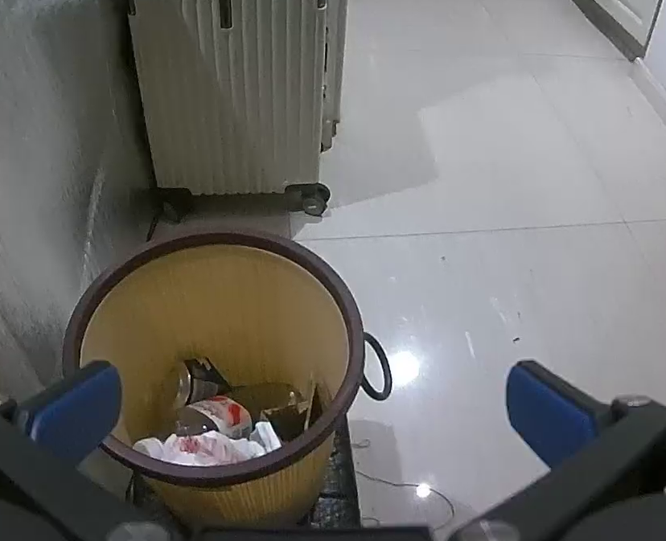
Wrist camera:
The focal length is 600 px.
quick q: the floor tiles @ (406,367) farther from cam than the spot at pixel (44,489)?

Yes.

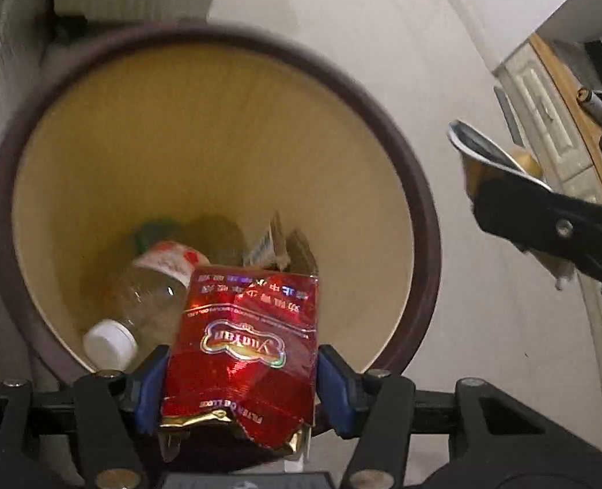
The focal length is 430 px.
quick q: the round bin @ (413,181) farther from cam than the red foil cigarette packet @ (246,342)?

Yes.

